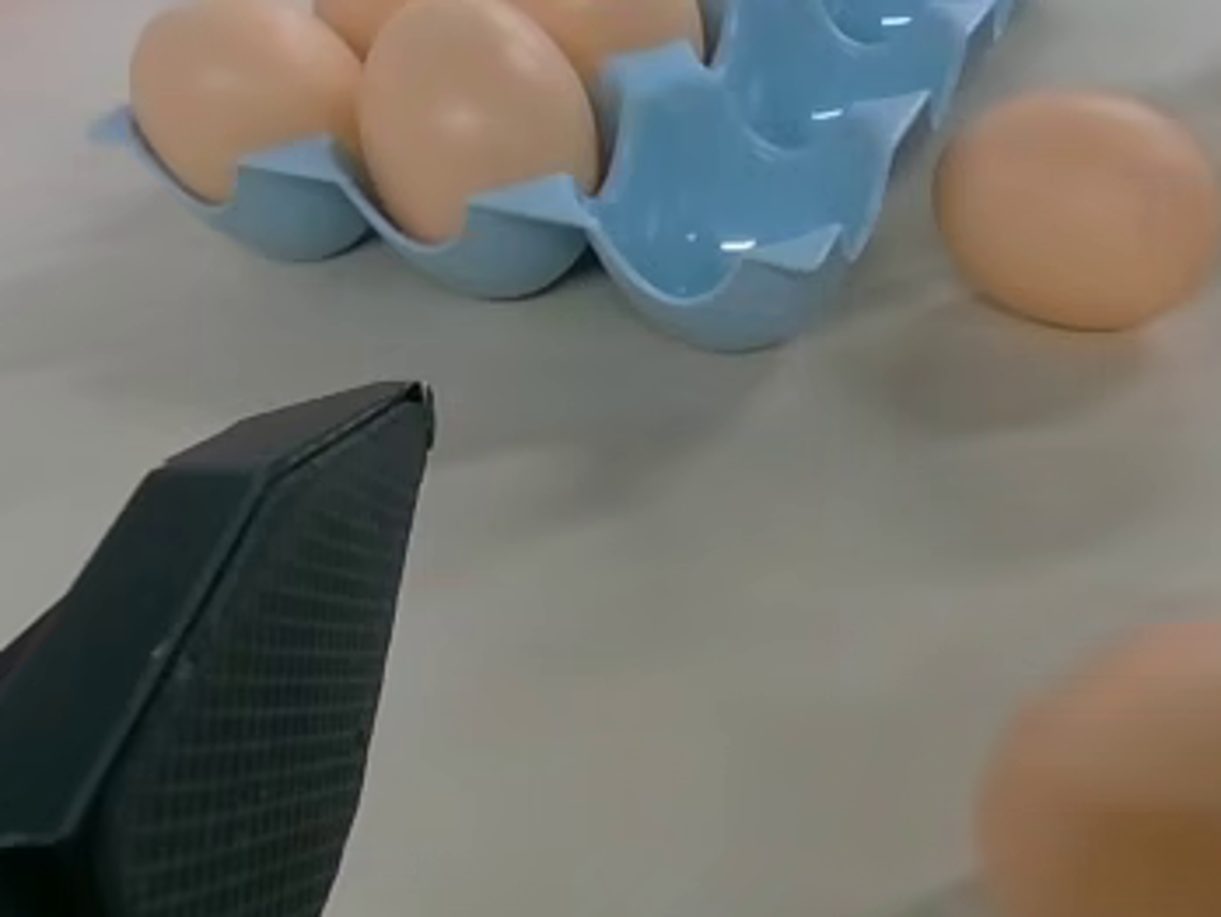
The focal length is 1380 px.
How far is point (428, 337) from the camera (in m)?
0.241
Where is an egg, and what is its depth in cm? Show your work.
Position in the image: (243, 78)
Edges: (142, 129), (340, 41)
Size in pixels = √((340 - 142)² + (129 - 41)²) = 217 px
Real size ≈ 3.8 cm
Depth = focal length · real size / size in pixels = 1380 · 3.8 / 217 = 24.2 cm
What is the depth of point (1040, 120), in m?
0.227
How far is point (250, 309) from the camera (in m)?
0.252
